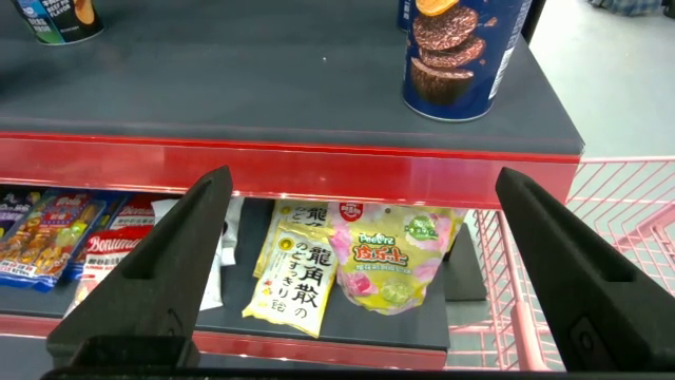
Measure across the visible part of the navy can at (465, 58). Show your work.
Actual span ~ 6.2 cm
Opposite edges: (406, 53), (508, 62)
Span in the image = sqrt((508 - 406)**2 + (62 - 53)**2) = 102 px
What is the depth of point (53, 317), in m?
0.59
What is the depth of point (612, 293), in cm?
7.4
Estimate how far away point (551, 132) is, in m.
0.22
